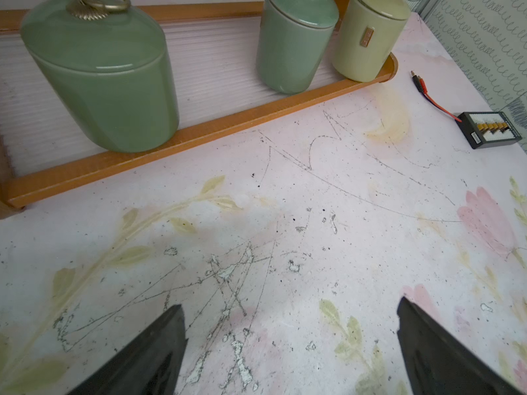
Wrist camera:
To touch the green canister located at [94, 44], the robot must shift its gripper 4.6 inches to the left, 4.0 inches up and 3.6 inches forward.
